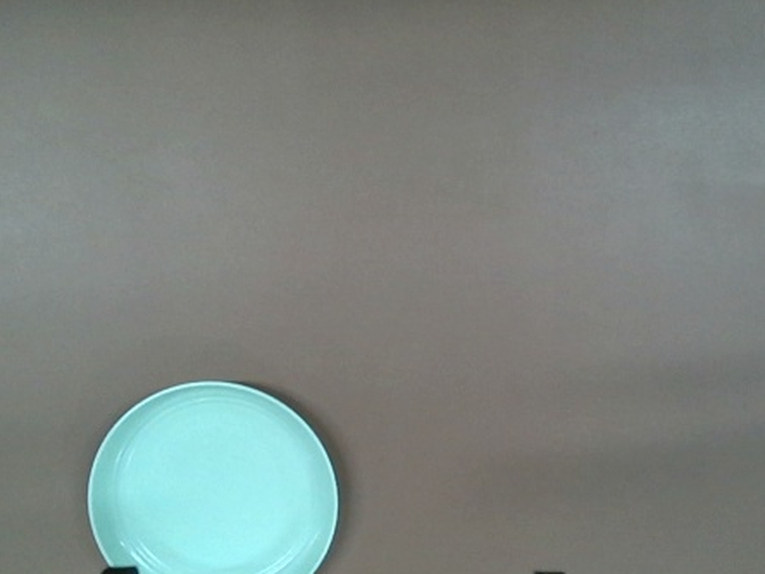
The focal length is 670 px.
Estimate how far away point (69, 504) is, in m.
0.55
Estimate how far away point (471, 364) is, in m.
0.55
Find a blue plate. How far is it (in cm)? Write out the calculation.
Position in the image: (212, 488)
Opposite edges: (88, 500), (336, 500)
Span in the image = 336 - 88 = 248 px
True span ~ 19.8 cm
Depth = focal length * true span / span in the image = 670 * 19.8 / 248 = 53.5 cm
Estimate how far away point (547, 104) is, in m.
0.53
